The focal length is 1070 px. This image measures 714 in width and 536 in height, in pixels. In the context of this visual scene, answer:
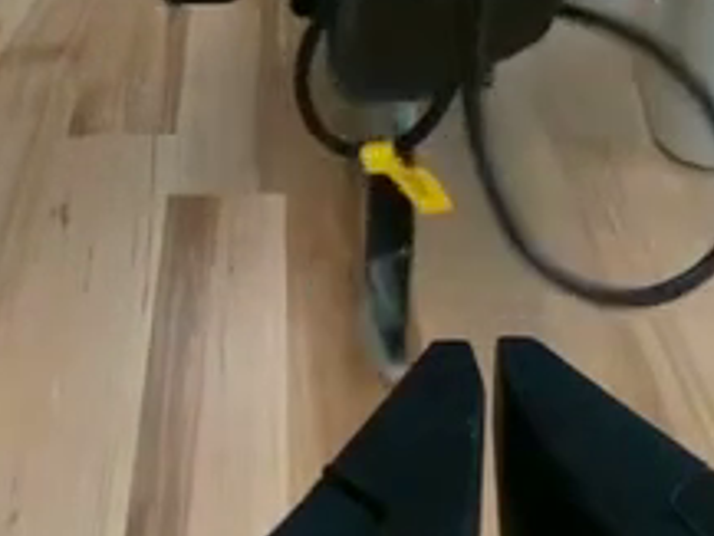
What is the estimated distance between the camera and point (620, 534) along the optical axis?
0.218 ft

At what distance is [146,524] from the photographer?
0.296m

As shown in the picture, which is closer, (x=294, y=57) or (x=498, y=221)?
(x=498, y=221)

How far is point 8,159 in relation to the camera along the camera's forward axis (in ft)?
1.375

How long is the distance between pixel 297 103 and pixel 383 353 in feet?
0.483

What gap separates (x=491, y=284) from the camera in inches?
14.65

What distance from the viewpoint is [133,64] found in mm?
475

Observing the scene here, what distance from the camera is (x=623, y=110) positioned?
0.457m

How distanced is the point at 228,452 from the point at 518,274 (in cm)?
12.3

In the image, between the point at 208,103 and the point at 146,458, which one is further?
the point at 208,103

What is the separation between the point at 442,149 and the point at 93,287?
15.0 cm

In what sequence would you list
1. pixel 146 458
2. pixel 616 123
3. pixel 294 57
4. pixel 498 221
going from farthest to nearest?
pixel 294 57 → pixel 616 123 → pixel 498 221 → pixel 146 458

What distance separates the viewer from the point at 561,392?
0.293 ft

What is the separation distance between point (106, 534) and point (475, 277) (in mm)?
151

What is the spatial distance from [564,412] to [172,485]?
23.7 centimetres

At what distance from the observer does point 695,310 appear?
1.195ft

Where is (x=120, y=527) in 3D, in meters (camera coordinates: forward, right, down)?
(0.295, -0.064, 0.070)

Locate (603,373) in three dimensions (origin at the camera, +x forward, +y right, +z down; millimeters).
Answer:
(341, 79, 33)

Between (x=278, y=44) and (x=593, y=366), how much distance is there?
0.229 m

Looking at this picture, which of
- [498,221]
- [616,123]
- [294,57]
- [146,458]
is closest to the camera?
[146,458]

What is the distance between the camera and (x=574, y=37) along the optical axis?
0.503m

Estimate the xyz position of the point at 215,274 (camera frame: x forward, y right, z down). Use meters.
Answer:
(0.372, -0.048, 0.002)

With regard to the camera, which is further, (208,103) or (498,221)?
(208,103)
